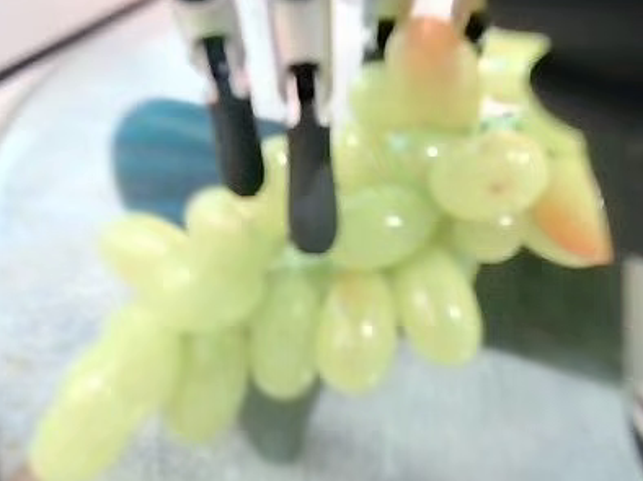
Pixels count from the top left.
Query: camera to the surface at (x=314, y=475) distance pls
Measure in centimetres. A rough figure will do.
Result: The surface at (x=314, y=475) appears at a camera distance of 15 centimetres.
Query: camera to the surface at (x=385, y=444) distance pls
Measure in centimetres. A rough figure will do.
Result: The surface at (x=385, y=444) appears at a camera distance of 16 centimetres.
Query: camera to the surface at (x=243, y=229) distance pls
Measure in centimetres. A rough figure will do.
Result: The surface at (x=243, y=229) appears at a camera distance of 13 centimetres.
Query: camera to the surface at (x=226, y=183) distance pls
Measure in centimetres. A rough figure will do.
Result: The surface at (x=226, y=183) appears at a camera distance of 12 centimetres.
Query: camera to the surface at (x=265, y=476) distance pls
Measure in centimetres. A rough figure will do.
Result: The surface at (x=265, y=476) appears at a camera distance of 15 centimetres.
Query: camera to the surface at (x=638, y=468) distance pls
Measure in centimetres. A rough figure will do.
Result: The surface at (x=638, y=468) appears at a camera distance of 15 centimetres.
